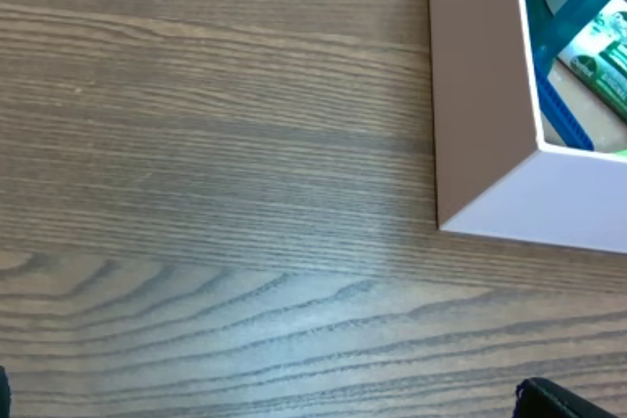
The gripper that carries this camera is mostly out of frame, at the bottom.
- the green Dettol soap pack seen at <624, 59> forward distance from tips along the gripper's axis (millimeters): 267
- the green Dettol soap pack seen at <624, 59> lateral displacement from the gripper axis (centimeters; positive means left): -23
